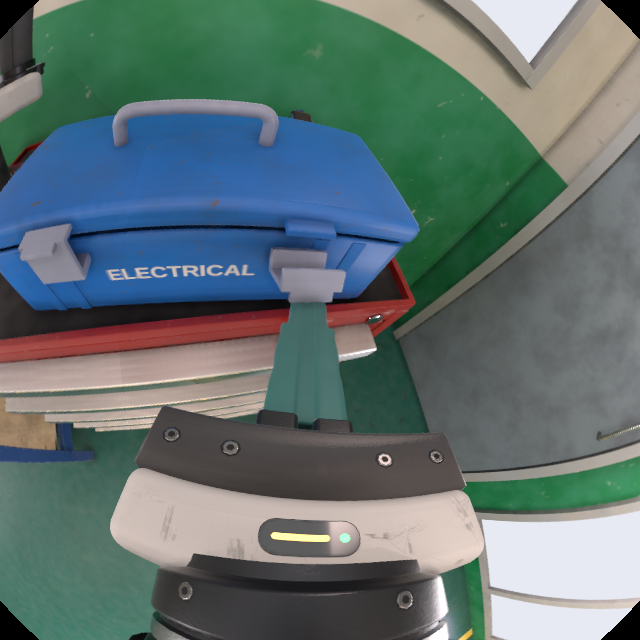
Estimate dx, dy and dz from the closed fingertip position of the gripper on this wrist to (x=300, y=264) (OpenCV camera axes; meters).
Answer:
(-0.005, -0.032, 0.007)

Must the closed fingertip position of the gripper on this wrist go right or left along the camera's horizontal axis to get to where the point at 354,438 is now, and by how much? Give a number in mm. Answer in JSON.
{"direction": "right", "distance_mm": 17}

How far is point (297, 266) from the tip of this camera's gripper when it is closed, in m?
0.032

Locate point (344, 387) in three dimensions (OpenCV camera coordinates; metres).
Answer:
(0.125, 0.343, 1.270)

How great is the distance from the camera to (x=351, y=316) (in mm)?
271

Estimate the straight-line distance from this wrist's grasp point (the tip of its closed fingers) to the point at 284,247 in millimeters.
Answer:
46

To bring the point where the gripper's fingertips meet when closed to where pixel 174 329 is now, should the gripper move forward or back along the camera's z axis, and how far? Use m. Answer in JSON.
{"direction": "forward", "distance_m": 0.020}

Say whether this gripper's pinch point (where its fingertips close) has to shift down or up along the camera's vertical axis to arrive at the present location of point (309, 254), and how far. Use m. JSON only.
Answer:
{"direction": "up", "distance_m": 0.039}

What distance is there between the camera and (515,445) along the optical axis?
803mm

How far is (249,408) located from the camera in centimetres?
56.5

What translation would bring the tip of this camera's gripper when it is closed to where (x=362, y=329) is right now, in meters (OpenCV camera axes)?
(0.058, 0.018, 0.133)

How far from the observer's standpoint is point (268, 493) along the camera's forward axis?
4.4cm

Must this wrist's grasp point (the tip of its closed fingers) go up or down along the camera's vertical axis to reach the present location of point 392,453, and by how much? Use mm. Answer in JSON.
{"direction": "down", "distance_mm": 41}

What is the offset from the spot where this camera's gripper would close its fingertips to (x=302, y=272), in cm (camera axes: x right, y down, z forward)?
(-0.2, -2.0, -2.3)

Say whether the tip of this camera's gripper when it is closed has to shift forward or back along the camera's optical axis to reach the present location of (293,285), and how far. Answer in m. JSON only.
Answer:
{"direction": "back", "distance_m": 0.021}

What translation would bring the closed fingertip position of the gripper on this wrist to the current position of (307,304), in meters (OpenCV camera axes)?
(0.001, -0.002, -0.014)

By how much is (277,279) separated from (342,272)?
4.0cm

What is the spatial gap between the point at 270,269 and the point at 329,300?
4.6 centimetres

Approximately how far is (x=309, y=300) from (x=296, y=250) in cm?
3.9

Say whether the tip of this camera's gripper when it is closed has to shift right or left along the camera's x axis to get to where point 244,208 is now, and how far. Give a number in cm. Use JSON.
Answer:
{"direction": "left", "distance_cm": 3.5}
